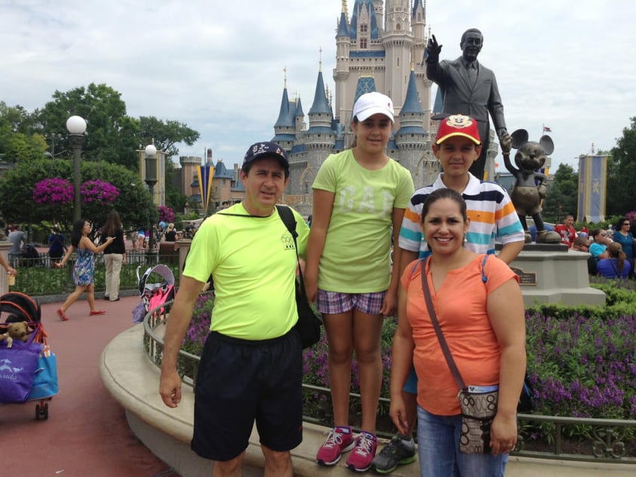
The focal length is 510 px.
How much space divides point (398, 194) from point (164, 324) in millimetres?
4242

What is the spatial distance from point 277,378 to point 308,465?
651 millimetres

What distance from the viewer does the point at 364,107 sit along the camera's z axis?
2412 millimetres

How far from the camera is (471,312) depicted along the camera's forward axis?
1779 mm

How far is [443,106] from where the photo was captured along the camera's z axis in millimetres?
5099

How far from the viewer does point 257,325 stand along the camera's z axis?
7.03 feet

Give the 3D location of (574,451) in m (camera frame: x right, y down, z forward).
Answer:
(1.31, 1.09, 2.62)

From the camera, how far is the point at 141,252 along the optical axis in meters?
13.3

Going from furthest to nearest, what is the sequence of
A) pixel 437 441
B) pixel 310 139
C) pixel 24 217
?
pixel 310 139 → pixel 24 217 → pixel 437 441

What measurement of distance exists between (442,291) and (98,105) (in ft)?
158

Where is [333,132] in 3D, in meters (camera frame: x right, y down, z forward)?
(1.67, -11.13, 53.59)

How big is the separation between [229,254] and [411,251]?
0.83m

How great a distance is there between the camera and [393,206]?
2516 millimetres

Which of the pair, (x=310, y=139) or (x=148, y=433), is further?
(x=310, y=139)

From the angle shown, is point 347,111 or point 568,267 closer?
point 568,267

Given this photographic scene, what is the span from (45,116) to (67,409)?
4734 cm

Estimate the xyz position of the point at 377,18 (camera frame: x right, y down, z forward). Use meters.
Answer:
(7.40, -27.14, 63.10)

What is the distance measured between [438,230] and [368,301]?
2.34 ft

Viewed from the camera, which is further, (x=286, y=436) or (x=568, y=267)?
(x=568, y=267)

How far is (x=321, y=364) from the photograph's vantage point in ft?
12.0

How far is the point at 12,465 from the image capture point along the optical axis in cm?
313

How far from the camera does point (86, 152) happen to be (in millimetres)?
42986

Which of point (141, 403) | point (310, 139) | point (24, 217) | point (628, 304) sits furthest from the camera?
point (310, 139)
